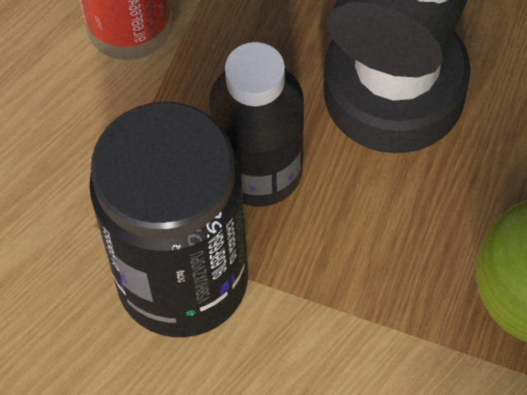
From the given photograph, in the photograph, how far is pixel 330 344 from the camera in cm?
79.7

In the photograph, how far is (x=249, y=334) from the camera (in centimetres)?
80.1

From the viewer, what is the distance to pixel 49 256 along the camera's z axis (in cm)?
82.3

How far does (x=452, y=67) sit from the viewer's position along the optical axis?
831mm

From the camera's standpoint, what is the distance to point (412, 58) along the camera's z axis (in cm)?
75.7

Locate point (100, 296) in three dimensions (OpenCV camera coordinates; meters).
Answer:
(-0.090, 0.055, 0.812)

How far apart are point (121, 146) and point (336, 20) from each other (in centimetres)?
13.8

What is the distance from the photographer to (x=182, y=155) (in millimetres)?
689

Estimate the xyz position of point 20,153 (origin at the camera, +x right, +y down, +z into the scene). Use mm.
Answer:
(-141, -26, 852)

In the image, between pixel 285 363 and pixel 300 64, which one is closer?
pixel 285 363

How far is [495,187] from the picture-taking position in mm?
837

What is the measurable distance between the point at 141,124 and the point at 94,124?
0.168 m

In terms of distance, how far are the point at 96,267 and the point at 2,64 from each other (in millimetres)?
147

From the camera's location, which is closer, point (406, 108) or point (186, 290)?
point (186, 290)

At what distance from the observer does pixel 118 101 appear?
2.842 feet

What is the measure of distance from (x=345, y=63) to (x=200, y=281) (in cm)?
17.4
